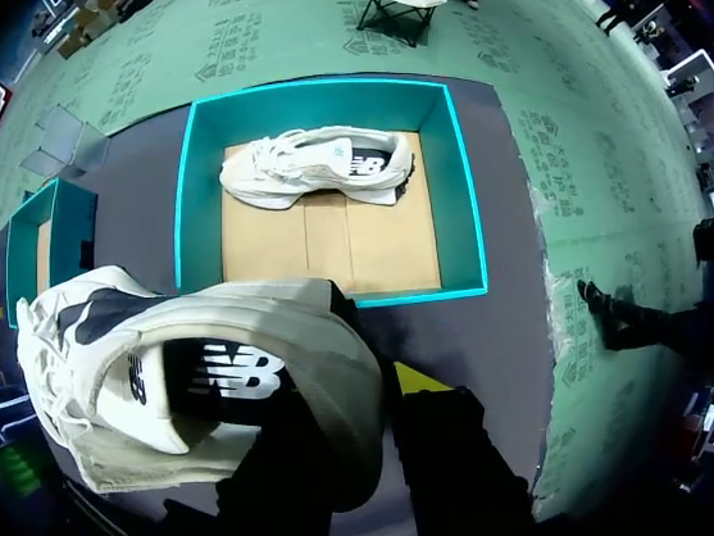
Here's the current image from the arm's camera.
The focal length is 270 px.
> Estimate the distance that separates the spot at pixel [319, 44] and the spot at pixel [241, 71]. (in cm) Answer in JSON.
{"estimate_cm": 52.8}
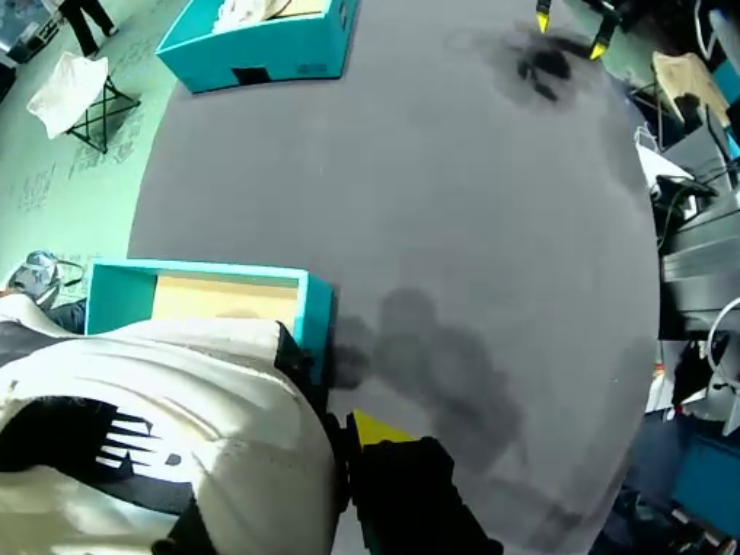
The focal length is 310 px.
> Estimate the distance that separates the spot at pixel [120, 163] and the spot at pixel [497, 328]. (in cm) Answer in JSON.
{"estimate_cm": 204.4}
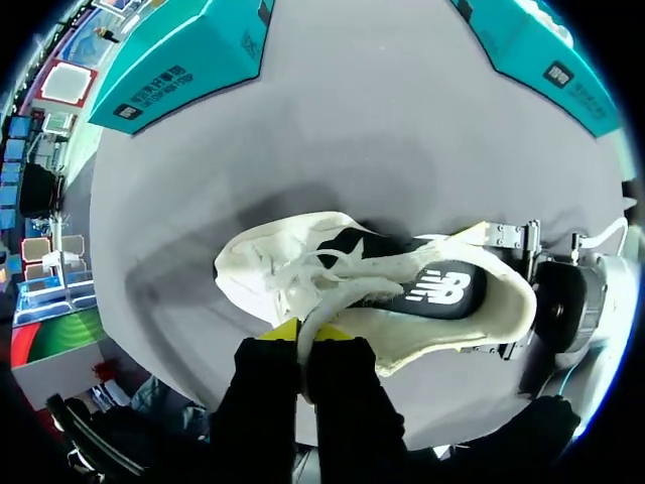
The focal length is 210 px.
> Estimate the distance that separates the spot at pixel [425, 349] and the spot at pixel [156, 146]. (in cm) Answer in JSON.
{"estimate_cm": 48.2}
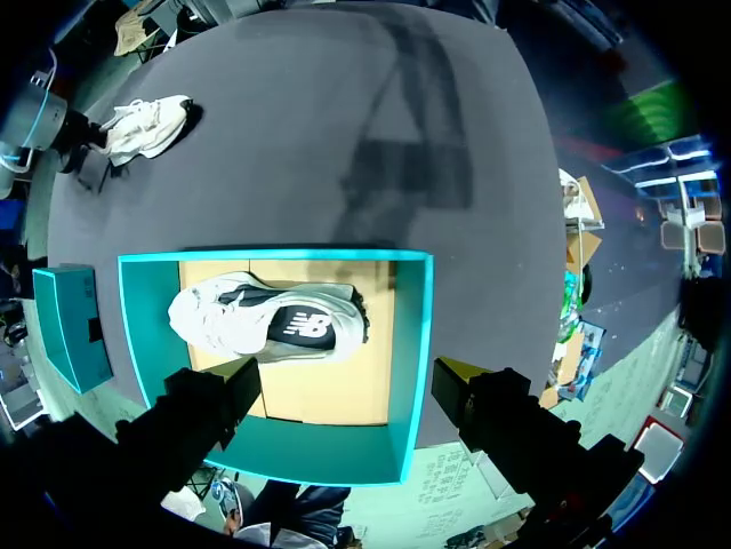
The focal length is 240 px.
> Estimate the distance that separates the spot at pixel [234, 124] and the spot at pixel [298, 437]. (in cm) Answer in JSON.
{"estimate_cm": 53.0}
